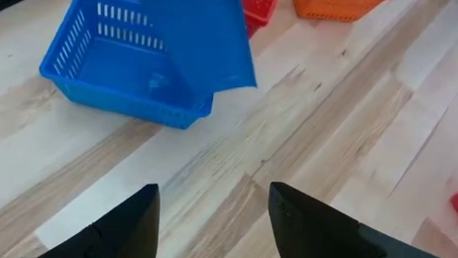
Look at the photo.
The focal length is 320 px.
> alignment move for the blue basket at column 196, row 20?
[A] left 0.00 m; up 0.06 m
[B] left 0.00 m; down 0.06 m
A
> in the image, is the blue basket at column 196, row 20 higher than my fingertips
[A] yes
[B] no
A
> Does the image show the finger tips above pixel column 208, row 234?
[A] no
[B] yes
B
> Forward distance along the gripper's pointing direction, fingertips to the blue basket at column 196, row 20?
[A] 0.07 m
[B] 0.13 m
B
